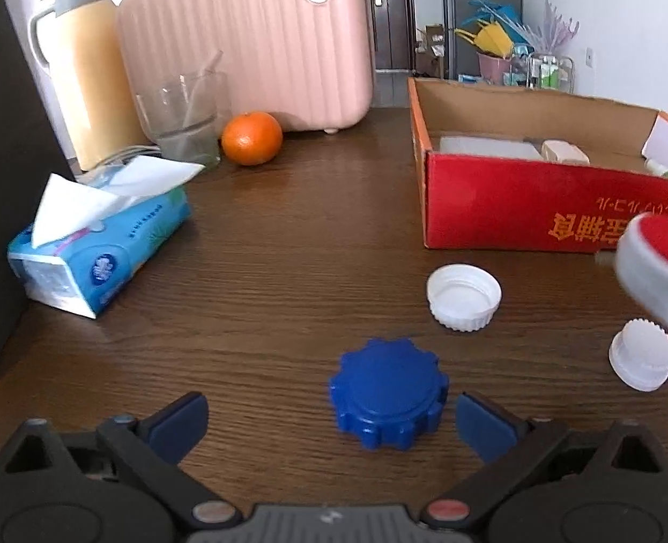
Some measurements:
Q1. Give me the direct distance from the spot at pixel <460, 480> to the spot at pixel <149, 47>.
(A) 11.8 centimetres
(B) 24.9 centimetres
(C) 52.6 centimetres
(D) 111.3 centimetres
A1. (C)

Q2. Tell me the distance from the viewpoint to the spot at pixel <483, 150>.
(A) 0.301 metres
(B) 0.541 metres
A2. (A)

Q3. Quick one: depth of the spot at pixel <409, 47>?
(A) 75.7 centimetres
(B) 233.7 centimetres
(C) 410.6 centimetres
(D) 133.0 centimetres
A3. (C)

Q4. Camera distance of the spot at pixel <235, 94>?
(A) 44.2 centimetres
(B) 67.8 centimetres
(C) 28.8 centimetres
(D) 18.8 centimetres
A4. (A)

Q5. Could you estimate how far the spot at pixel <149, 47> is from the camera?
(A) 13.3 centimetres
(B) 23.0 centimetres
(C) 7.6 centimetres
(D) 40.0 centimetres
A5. (D)

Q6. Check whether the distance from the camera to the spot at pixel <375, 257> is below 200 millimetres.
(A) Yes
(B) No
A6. (B)

